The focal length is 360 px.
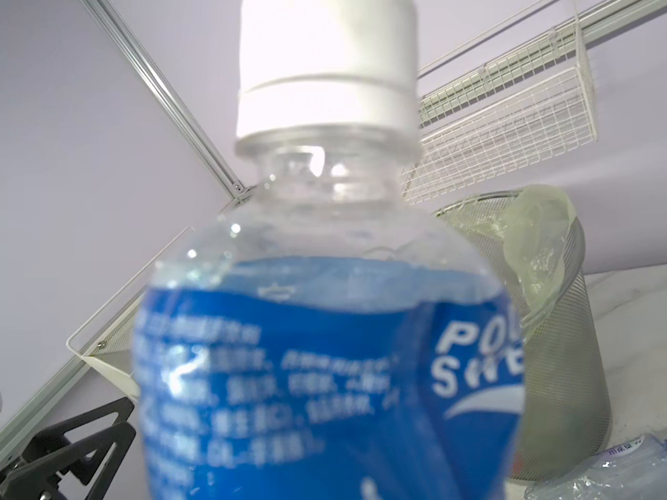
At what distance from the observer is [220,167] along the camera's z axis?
2.925 ft

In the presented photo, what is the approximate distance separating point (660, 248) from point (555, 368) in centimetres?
40.8

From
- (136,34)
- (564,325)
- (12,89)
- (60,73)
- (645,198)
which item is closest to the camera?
(564,325)

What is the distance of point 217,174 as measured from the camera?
89.7 cm

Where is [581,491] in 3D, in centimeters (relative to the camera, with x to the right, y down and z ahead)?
(27.5, 25.0, 37.9)

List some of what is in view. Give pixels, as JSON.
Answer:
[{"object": "raised bottle", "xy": [321, 394]}]

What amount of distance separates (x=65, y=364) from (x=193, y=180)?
1.438 feet

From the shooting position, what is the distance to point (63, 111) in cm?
69.4

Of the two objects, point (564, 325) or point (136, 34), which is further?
point (136, 34)

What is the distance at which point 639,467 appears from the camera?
1.208ft

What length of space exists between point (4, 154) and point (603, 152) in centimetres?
97.5

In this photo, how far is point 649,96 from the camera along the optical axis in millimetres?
474

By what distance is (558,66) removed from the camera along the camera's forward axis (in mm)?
492

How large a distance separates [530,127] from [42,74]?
0.86 metres

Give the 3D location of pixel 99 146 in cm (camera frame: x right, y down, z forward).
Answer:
(-46.8, -19.3, 72.7)

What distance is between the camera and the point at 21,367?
58.6 cm

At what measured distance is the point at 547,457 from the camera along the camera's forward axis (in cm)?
41.5

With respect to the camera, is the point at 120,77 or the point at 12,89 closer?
the point at 12,89
